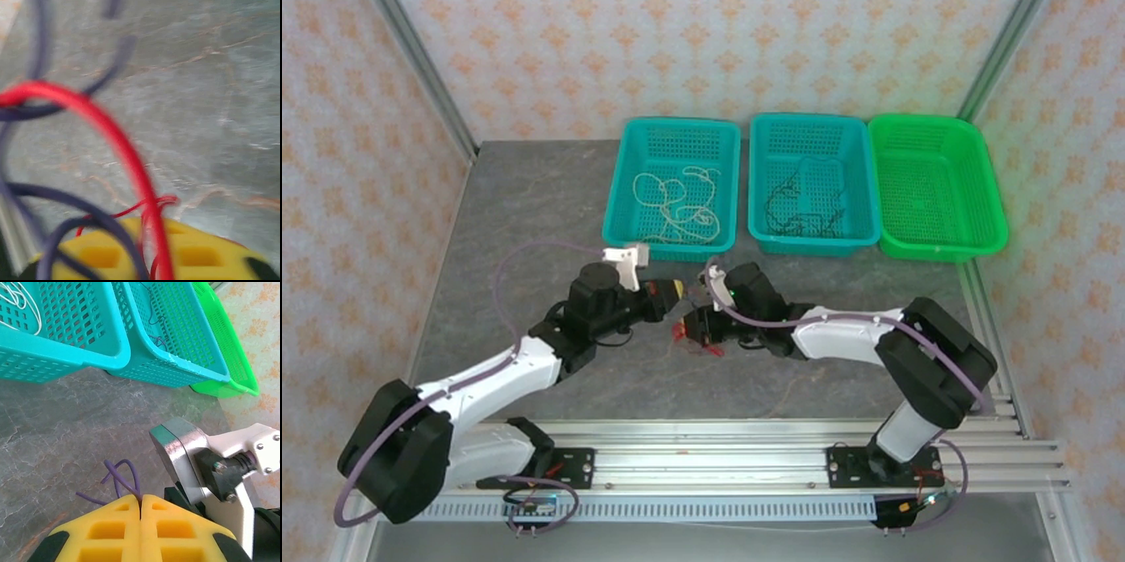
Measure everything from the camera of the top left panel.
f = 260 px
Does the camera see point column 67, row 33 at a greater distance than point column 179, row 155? yes
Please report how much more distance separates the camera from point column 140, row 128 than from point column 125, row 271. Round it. Just about 6 inches.
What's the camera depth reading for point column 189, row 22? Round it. Looks like 8 inches.
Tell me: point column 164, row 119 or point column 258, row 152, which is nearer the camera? Point column 258, row 152.
